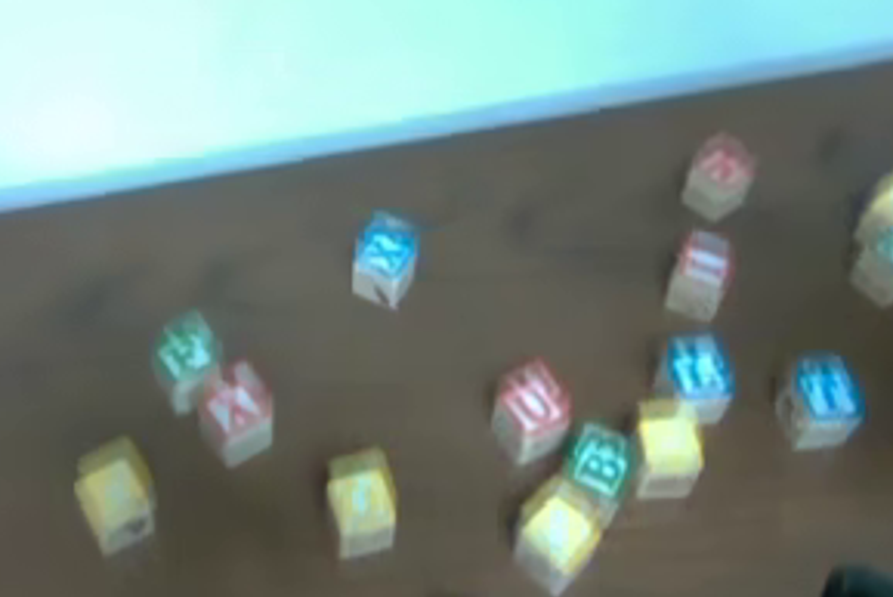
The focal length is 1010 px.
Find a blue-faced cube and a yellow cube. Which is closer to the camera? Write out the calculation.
Blue-faced cube: at (387, 242), depth ≈ 61.9 cm
Yellow cube: at (112, 481), depth ≈ 51.6 cm
Compare the depths: 51.6 < 61.9
Closer to the camera: yellow cube
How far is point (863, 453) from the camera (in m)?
0.56
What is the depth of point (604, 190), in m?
0.69
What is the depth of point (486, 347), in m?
0.61
